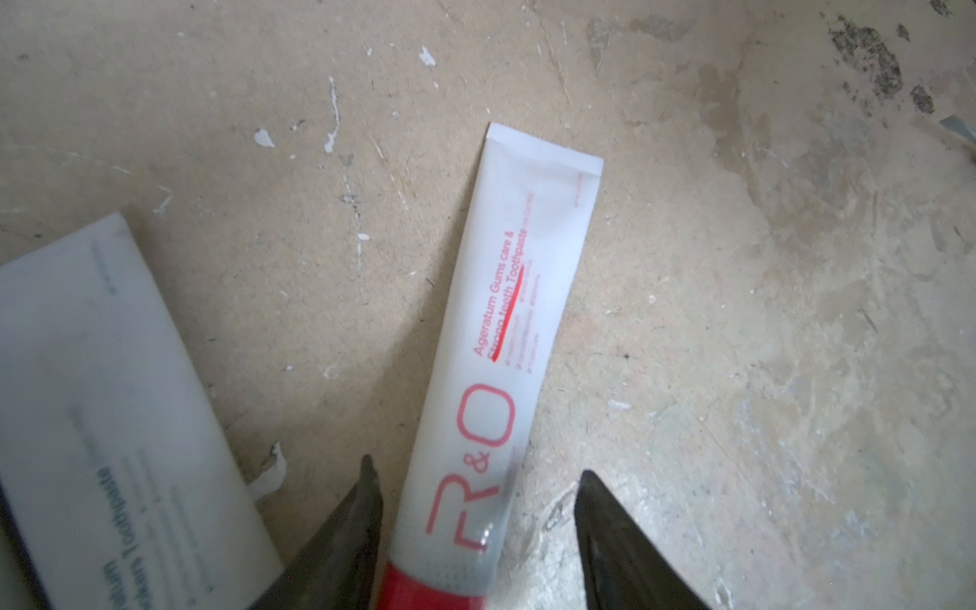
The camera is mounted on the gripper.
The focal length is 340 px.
On a round trip from its current spot to the white toothpaste package located at 105,423 and back, does the gripper's outbound leg head left in the camera view?
yes

Which image direction, left or right, takes a centred tool away from the white toothpaste package located at 105,423?
right

